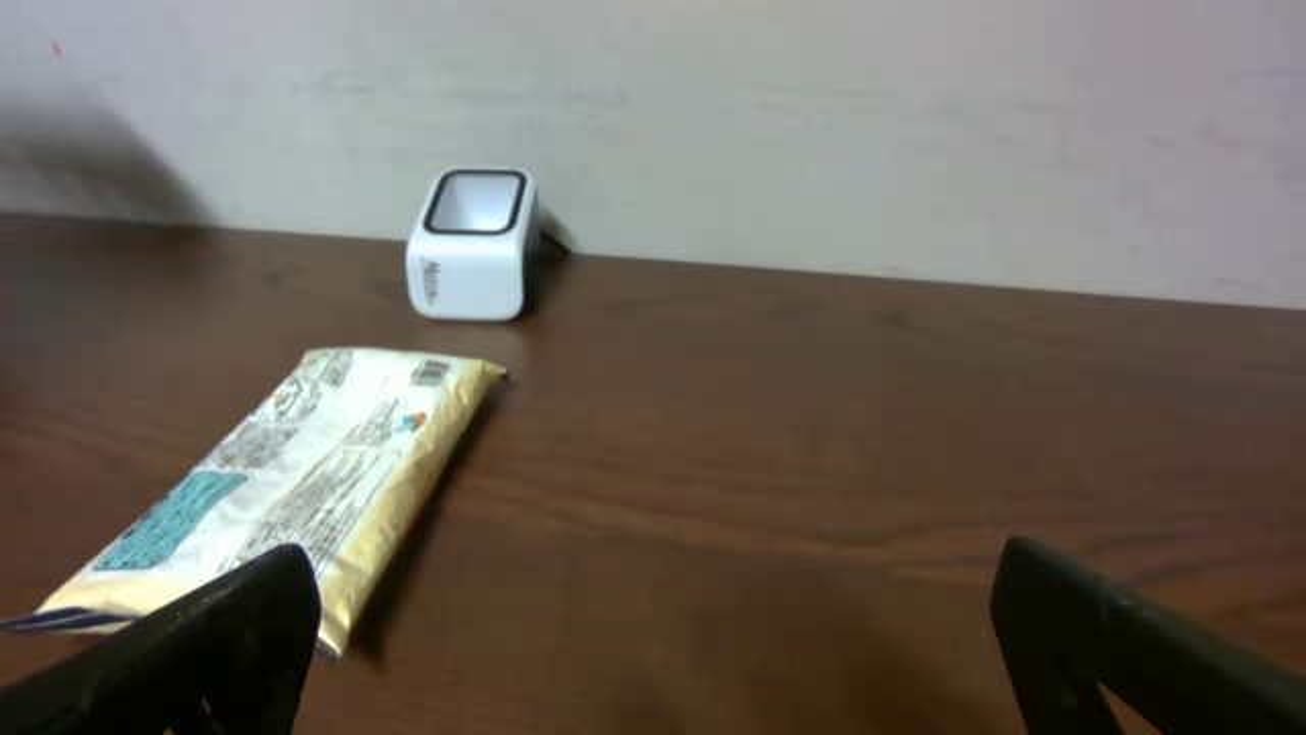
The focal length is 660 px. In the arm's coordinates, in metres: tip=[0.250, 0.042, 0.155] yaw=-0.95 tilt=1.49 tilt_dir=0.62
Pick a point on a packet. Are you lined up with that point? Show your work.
Packet: pixel (315, 478)
Where the gripper would land if it went straight down: below the picture
Gap right in the picture: about -0.156 m
Gap up in the picture: about 0.173 m
Picture right, in the arm's axes = (cos(yaw), sin(yaw)) = (cos(-0.95), sin(-0.95)) = (0.582, -0.813)
Picture up, in the arm's axes = (-sin(yaw), cos(yaw)) = (0.813, 0.582)
Move = gap right * picture right + gap up * picture up = -0.156 * (0.582, -0.813) + 0.173 * (0.813, 0.582) = (0.050, 0.228) m
Target = tip + move = (0.250, 0.042) + (0.050, 0.228) = (0.300, 0.270) m
Distance to move = sqrt(0.050^2 + 0.228^2) = 0.233 m
Lined up (within 0.02 m)? 0.233 >= 0.02, so no
